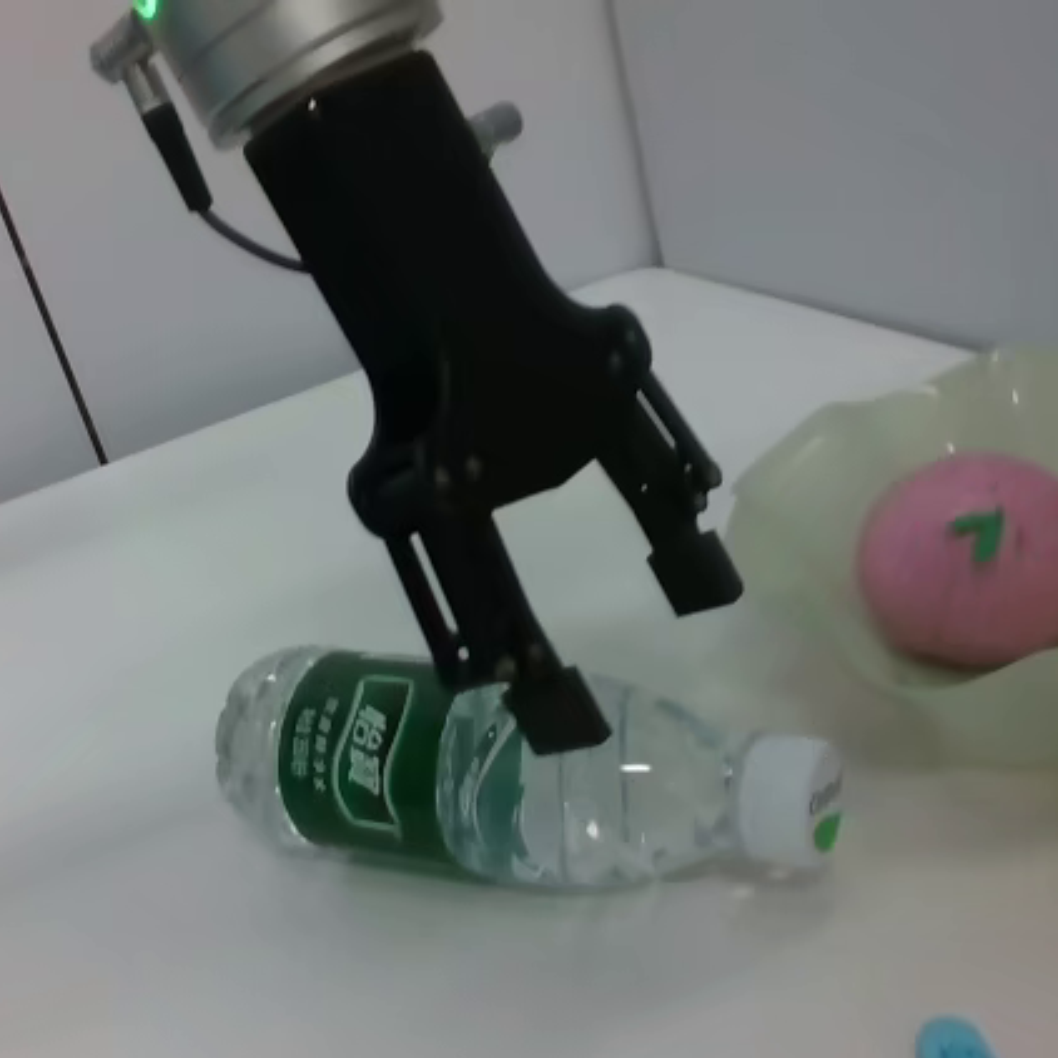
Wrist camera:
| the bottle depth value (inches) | 16.3 |
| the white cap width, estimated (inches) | 1.0 |
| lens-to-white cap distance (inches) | 14.4 |
